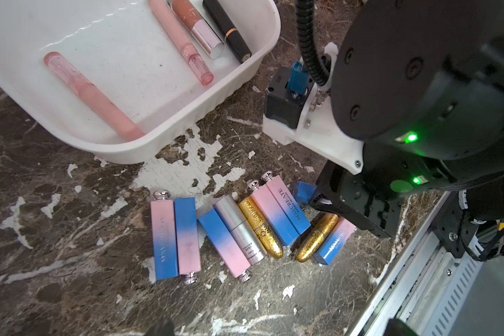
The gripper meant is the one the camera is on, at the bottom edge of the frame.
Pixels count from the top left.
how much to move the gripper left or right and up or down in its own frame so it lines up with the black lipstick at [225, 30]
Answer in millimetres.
left by 66 mm / up by 136 mm
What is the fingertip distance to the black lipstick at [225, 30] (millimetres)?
312 mm
